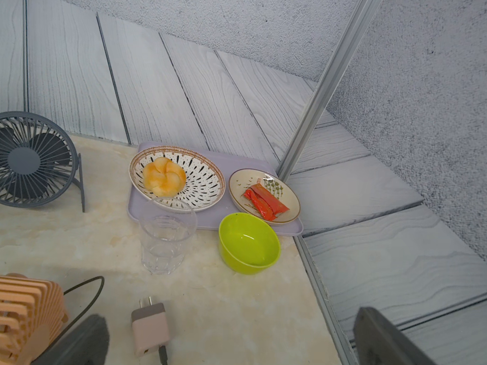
- What is the Euclidean distance from the gripper fingertips to the fan at (19,161)? Give it in centimeters. Write numbers in words.
- thirty-seven centimetres
